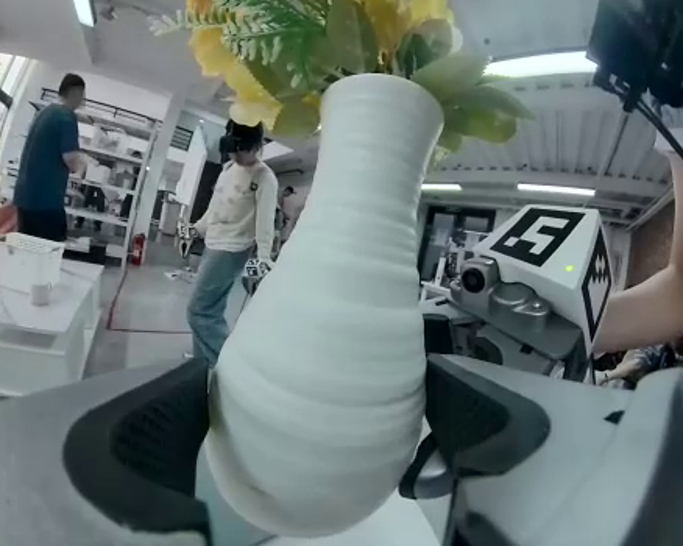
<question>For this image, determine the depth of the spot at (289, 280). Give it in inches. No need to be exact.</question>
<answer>3</answer>
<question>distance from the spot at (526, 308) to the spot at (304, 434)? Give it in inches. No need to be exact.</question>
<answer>6</answer>
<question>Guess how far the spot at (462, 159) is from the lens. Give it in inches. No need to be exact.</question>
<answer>140</answer>
